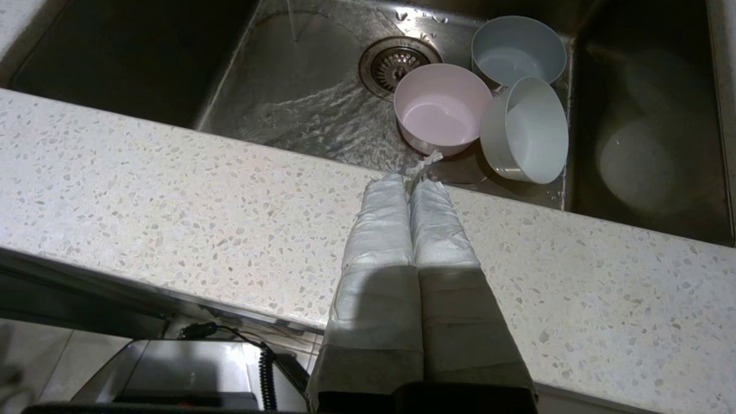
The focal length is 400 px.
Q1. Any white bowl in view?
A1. yes

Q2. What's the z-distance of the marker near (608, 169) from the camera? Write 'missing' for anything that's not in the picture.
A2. missing

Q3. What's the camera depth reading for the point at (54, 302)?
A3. 25.3in

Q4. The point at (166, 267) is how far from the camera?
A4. 8.5in

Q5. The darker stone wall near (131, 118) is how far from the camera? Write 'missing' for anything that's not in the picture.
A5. missing

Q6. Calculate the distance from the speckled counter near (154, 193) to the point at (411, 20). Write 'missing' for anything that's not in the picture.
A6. 18.7in

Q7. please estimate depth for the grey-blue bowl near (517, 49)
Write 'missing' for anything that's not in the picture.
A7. 21.0in

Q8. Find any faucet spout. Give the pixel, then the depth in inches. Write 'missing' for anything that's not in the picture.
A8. missing

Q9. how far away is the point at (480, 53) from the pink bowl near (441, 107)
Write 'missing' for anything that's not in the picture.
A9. 3.9in

